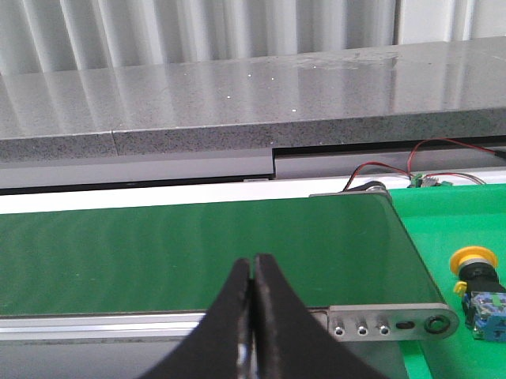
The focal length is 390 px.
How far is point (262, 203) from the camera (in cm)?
39.4
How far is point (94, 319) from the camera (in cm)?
27.5
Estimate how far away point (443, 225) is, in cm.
44.7
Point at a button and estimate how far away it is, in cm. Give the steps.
Location: (478, 291)
Edge pixels: (468, 247), (494, 340)
Apparent size = sqrt((494 - 468)^2 + (340 - 247)^2) = 97 px
Real size: about 8.2 cm
Depth = focal length * real size / apparent size = 390 * 8.2 / 97 = 33.0 cm
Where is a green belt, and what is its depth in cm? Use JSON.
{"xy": [198, 253], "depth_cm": 32.9}
